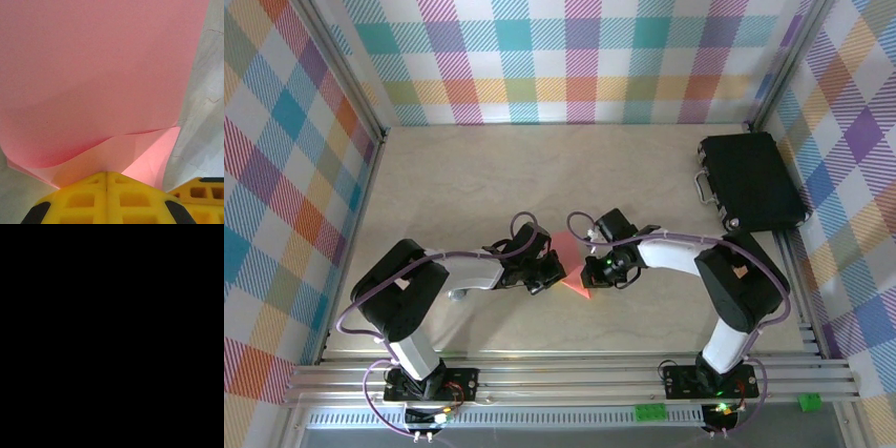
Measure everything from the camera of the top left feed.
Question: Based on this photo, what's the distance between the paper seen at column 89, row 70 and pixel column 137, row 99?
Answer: Somewhere around 33 millimetres.

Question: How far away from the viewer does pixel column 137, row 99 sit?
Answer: Somewhere near 91 millimetres.

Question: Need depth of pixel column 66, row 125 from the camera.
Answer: I'd say 69 millimetres.

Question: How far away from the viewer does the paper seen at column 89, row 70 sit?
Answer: Roughly 68 millimetres from the viewpoint.

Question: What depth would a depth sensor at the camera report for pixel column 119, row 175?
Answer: 84 millimetres or so.

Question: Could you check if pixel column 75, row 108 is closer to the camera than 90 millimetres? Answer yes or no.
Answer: yes

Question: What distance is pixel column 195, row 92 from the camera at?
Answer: Looks like 127 millimetres.

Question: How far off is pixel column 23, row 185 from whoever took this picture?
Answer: Around 66 millimetres.

